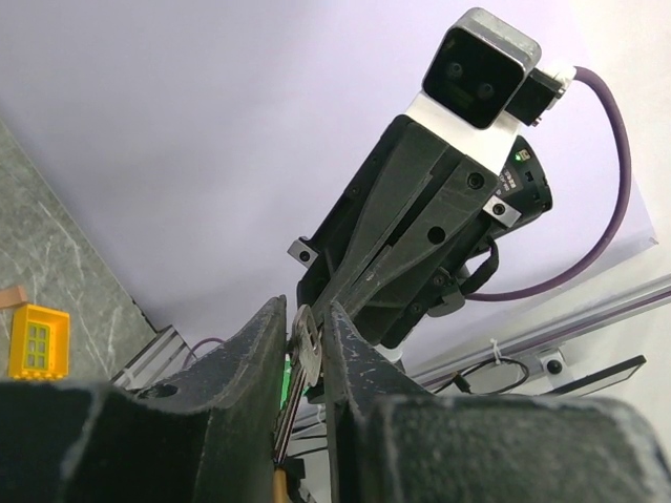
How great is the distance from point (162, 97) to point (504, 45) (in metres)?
0.677

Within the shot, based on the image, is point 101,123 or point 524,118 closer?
point 524,118

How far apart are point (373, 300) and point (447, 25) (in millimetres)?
612

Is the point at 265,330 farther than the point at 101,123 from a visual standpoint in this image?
No

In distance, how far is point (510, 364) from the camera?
0.760m

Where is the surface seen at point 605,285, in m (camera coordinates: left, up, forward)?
(-0.498, -0.062, 0.843)

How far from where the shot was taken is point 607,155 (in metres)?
0.750

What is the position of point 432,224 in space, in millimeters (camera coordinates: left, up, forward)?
(-44, 12, 209)

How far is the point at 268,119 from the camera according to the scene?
0.750 meters

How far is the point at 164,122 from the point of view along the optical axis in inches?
30.19

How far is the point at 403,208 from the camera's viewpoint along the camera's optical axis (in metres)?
0.209

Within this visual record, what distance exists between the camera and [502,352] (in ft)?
2.532

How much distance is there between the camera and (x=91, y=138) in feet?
2.578

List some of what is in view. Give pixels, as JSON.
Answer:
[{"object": "silver key", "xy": [305, 348]}]

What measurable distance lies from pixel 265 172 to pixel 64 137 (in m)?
0.367

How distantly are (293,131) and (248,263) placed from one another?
0.255 m

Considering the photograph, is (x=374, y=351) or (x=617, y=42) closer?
(x=374, y=351)

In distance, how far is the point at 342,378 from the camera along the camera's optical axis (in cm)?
8.4
